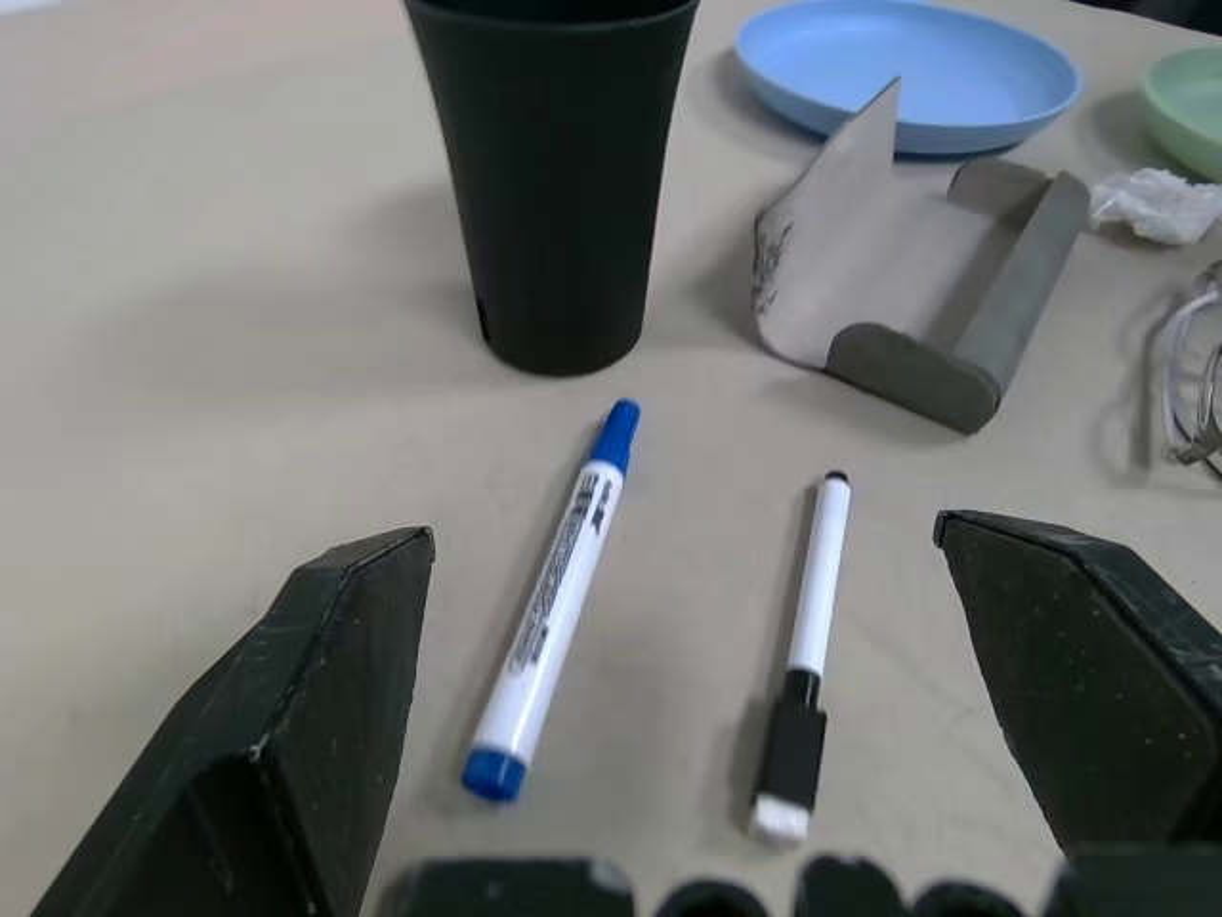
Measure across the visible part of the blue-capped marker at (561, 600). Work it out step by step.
True size ≈ 1.3 cm
Endpoints: (533, 590), (581, 608)
Size in pixels = √((581 - 533)² + (608 - 590)²) = 51 px
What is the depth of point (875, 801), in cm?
17.2
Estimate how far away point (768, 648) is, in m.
0.195
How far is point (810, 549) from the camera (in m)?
0.209
